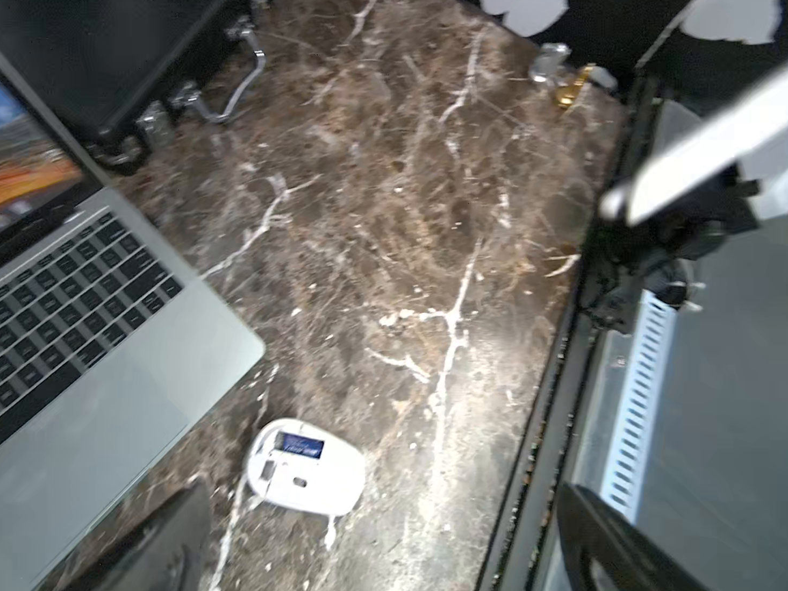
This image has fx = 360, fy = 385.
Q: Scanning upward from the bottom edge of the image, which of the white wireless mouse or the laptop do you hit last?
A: the laptop
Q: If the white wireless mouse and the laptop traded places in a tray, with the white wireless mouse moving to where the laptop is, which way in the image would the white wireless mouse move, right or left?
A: left
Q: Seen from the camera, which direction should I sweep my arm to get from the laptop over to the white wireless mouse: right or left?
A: right
